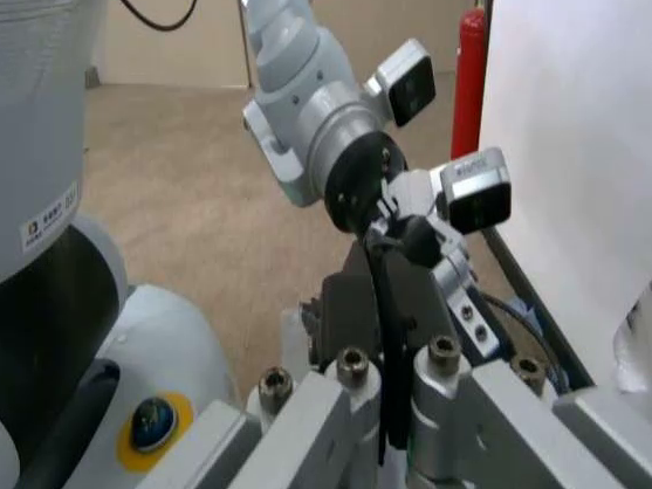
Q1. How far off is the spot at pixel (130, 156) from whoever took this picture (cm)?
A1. 178.3 cm.

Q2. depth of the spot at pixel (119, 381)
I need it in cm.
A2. 48.7 cm.

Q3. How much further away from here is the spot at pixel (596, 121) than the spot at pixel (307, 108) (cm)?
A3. 29.9 cm.

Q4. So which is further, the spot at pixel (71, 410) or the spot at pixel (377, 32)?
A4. The spot at pixel (377, 32).

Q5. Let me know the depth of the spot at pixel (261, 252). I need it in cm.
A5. 113.2 cm.

